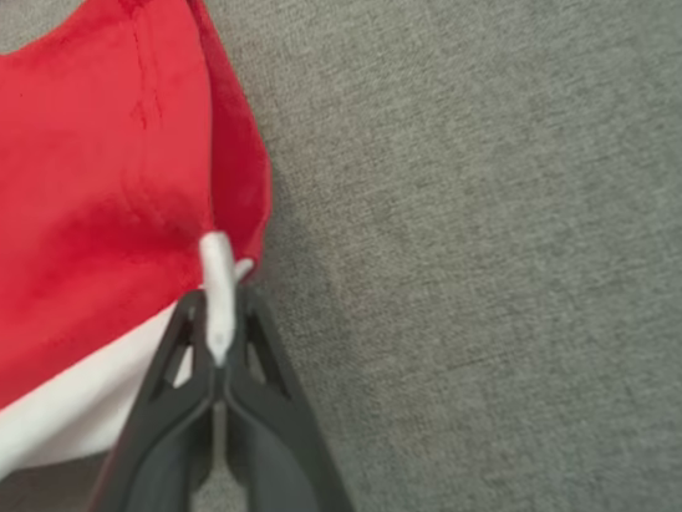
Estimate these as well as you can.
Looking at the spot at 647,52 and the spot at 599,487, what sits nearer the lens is the spot at 599,487.
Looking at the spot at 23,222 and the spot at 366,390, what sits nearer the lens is the spot at 366,390.
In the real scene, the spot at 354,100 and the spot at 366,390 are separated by 69 mm, point to point.
